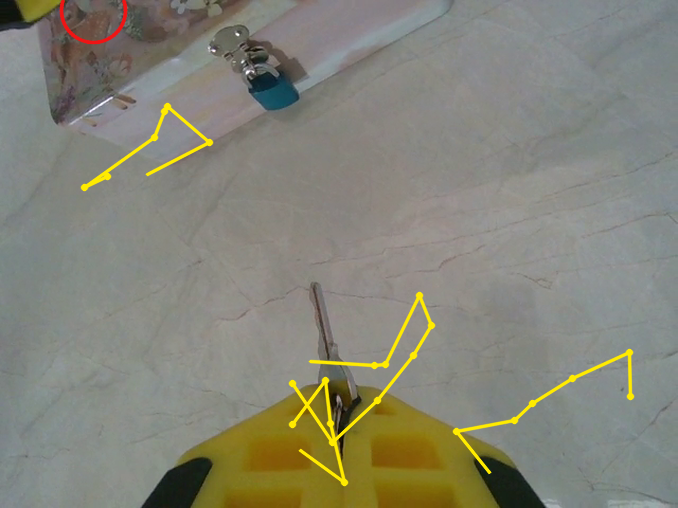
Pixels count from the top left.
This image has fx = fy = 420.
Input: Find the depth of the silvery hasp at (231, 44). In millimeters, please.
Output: 219 mm
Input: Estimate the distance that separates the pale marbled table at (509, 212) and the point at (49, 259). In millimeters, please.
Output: 375 mm
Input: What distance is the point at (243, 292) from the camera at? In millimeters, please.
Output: 287 mm
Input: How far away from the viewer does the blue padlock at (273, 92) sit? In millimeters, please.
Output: 255 mm
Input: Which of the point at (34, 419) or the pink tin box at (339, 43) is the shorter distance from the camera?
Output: The pink tin box at (339, 43)
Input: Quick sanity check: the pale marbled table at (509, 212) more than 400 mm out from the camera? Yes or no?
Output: No
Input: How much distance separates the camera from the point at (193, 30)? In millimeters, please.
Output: 214 mm
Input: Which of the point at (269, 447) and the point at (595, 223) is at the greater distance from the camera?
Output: The point at (595, 223)
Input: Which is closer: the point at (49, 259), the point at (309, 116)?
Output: The point at (309, 116)
